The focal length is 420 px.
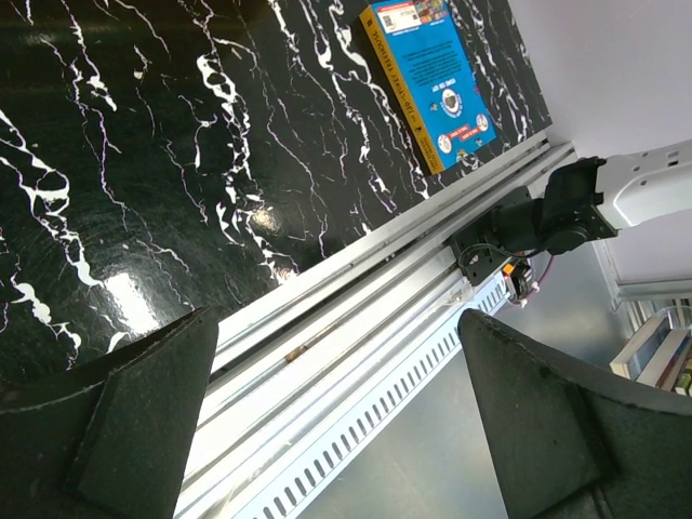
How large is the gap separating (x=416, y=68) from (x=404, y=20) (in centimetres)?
5.8

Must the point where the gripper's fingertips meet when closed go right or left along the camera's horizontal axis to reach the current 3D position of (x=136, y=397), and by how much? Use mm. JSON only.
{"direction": "left", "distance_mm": 43}

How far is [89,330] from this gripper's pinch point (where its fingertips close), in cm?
21.2

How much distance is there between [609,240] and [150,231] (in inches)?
30.13

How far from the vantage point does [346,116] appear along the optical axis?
436 mm

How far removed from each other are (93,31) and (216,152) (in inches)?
4.60

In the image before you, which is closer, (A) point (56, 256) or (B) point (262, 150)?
(A) point (56, 256)

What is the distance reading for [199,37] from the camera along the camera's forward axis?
35.0 cm

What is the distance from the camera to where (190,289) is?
0.319 meters

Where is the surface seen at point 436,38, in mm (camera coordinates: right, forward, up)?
(108, 508, 274)

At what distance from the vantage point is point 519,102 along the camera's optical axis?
0.655 meters

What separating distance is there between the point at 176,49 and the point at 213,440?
1.011 feet

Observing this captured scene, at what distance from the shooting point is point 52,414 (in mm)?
63

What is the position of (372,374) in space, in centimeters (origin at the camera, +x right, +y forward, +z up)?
(2.4, 40.8, -10.8)

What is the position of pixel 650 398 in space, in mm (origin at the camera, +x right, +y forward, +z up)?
(52, 72, -23)

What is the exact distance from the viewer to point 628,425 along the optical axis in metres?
0.063

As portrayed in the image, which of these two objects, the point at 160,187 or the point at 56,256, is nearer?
the point at 56,256

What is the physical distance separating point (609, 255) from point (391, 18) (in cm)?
57.7

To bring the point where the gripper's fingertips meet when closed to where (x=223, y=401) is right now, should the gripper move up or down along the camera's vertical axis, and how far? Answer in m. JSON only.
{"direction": "down", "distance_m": 0.086}

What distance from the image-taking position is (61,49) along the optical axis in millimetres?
287

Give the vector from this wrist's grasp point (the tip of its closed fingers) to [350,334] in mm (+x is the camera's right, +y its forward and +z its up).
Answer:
(5, 251, -48)

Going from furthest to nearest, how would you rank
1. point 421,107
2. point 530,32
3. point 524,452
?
point 530,32
point 421,107
point 524,452

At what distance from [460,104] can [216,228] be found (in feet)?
1.150

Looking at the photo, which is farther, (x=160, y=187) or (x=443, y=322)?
(x=443, y=322)

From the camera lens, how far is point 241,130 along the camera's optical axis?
36.2 cm

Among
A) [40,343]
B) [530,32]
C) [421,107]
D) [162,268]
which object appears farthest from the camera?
[530,32]

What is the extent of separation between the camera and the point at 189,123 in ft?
1.100
